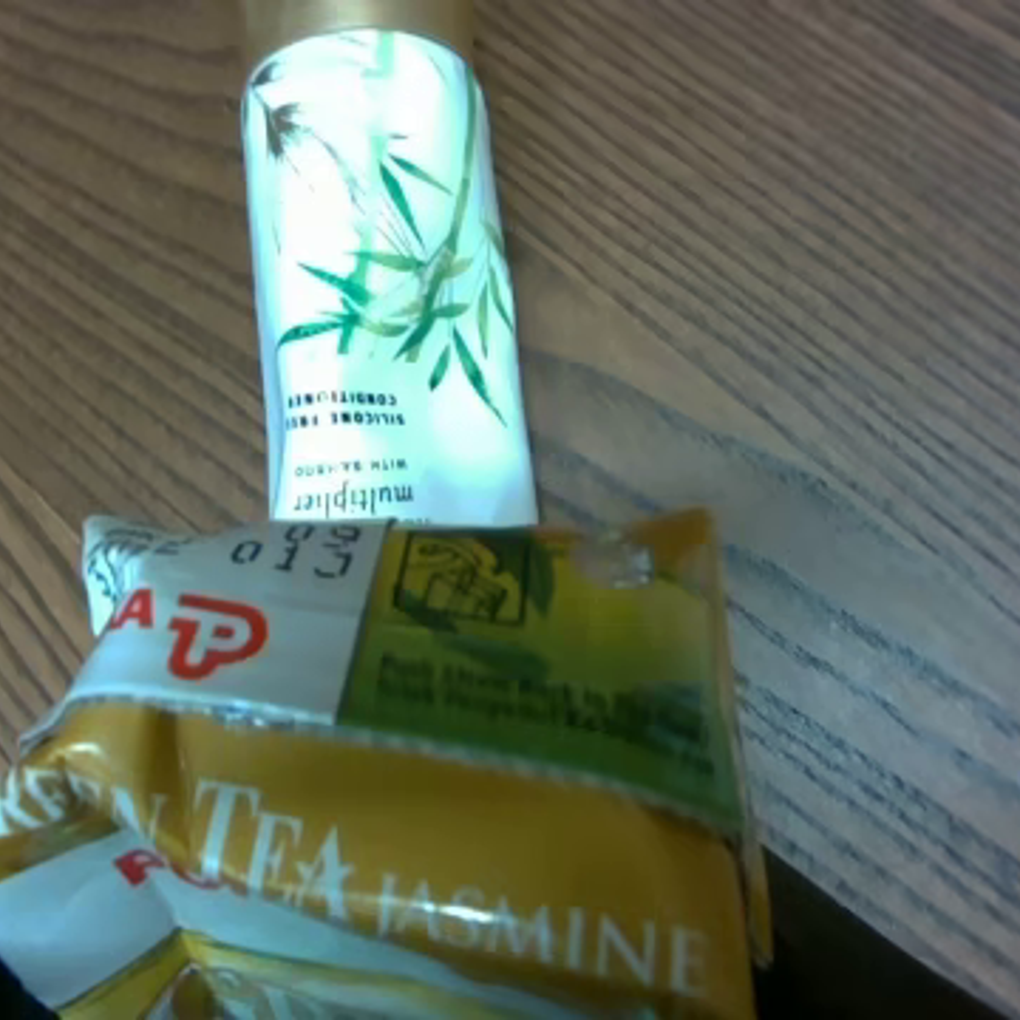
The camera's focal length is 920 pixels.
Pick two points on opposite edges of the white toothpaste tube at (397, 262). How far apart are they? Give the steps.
Physical span ≈ 4.9 cm
Edges: (256, 273), (502, 254)
Span in pixels = √((502 - 256)² + (273 - 254)²) = 247 px
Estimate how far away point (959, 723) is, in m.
0.166
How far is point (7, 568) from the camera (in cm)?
21.9
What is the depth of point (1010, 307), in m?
0.176
